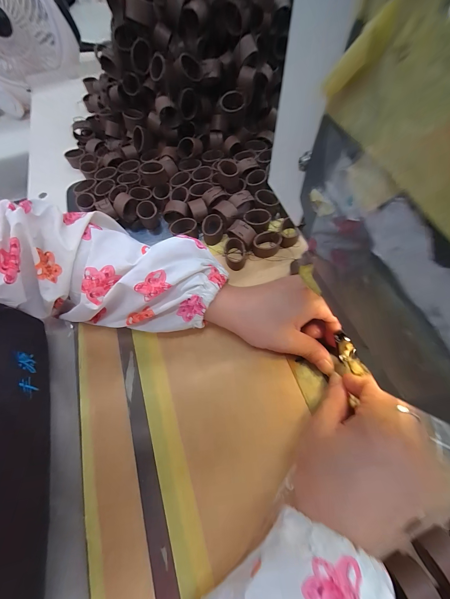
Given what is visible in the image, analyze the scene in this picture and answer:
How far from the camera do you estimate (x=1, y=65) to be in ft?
1.570

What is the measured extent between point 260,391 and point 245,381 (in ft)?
0.051

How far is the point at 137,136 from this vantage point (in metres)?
0.323

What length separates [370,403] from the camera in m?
0.144

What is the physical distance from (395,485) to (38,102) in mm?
814

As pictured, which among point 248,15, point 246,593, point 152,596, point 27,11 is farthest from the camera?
point 27,11

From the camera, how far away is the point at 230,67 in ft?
0.986

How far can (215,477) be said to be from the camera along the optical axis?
18.1 centimetres

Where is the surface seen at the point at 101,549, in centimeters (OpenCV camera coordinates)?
(-9.1, 18.3, 16.6)

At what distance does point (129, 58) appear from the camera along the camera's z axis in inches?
11.65

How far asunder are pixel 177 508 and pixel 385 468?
150 mm

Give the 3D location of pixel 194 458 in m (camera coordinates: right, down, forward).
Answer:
(-0.025, 0.131, 0.188)

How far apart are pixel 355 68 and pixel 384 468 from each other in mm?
174

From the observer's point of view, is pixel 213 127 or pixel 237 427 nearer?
pixel 237 427

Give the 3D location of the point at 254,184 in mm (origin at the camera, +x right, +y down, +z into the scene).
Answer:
(38, -147, 291)

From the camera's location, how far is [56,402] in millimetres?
211

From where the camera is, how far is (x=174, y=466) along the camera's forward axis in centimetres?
18.7

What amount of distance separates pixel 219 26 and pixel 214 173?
155mm

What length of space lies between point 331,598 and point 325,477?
0.046 metres

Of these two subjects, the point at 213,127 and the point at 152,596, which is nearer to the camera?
the point at 152,596

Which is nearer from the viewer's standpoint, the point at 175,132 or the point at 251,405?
the point at 251,405

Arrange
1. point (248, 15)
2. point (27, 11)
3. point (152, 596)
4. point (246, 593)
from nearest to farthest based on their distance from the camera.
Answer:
1. point (246, 593)
2. point (152, 596)
3. point (248, 15)
4. point (27, 11)

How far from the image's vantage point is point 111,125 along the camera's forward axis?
1.096 ft
